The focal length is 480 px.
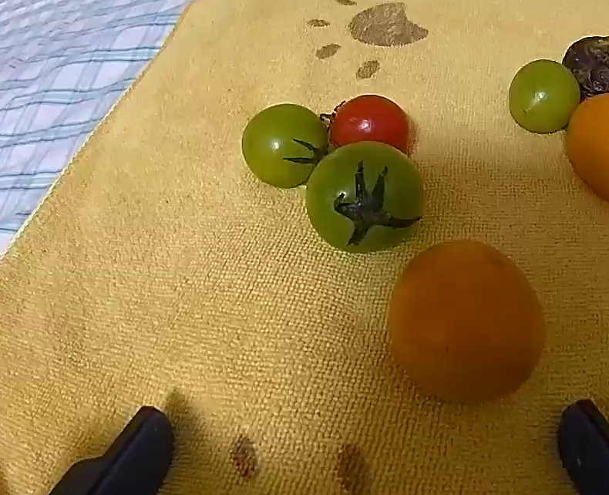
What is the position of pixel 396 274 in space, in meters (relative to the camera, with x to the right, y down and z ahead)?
(0.026, 0.007, 0.132)

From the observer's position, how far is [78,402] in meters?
0.119

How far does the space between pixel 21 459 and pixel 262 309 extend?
85 mm

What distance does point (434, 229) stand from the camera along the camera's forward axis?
0.141 m

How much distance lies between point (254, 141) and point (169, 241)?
0.146 ft

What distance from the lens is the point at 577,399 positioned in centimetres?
9.7

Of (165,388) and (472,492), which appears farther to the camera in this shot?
(165,388)

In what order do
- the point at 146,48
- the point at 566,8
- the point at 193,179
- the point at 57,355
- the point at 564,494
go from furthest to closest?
the point at 146,48 > the point at 566,8 > the point at 193,179 > the point at 57,355 > the point at 564,494

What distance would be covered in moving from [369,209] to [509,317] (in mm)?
49

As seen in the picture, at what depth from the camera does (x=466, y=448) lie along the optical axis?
0.309 feet

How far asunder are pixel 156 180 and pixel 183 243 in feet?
0.132

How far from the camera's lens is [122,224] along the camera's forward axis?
6.65 inches

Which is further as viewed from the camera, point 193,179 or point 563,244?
point 193,179

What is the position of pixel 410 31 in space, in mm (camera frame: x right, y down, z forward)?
(48, -104, 208)

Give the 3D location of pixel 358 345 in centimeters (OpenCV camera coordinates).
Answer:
(1.4, 2.5, 11.8)

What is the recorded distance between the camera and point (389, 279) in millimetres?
131

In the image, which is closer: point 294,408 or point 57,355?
point 294,408

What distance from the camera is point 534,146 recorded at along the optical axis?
0.154 m

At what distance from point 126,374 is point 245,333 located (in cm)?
3.7

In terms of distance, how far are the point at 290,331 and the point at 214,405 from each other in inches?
1.12

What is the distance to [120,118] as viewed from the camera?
0.219 meters

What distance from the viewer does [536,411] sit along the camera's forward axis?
97 millimetres

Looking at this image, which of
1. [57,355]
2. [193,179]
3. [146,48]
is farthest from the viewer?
[146,48]
